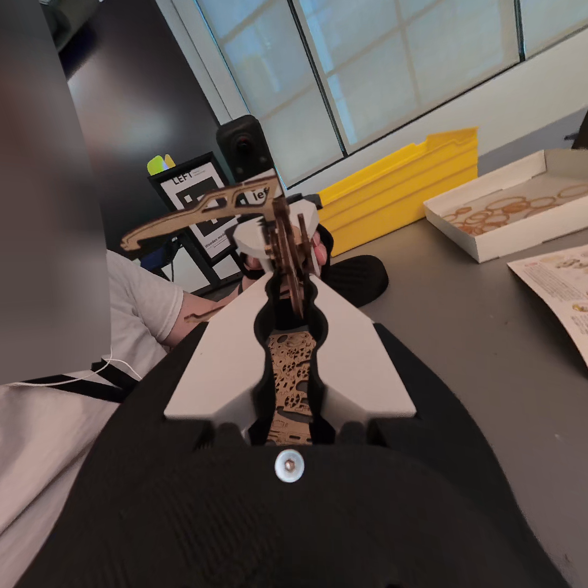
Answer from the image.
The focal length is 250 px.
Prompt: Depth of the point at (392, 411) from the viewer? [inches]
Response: The point at (392, 411) sits about 2.5 in away.

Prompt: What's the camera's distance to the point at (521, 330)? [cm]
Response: 18.9 cm, roughly.

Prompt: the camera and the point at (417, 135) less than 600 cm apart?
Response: Yes.

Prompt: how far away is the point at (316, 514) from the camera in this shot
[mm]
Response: The point at (316, 514) sits about 44 mm away.

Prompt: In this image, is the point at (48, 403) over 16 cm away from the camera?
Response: Yes.

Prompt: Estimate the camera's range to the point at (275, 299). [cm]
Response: 13.0 cm or so.

